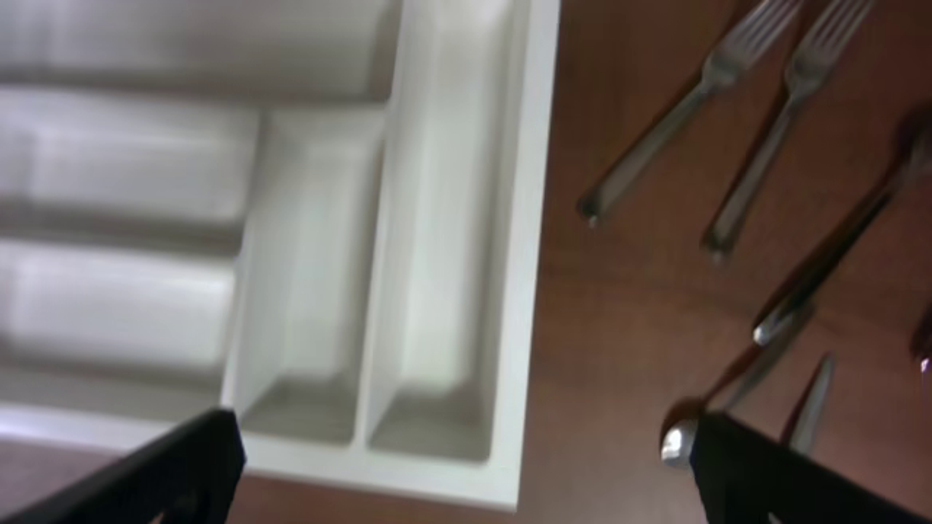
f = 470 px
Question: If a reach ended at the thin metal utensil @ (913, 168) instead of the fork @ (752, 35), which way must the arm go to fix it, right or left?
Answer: left

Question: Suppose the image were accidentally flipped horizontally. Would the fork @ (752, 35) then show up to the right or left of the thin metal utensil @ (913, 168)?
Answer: right

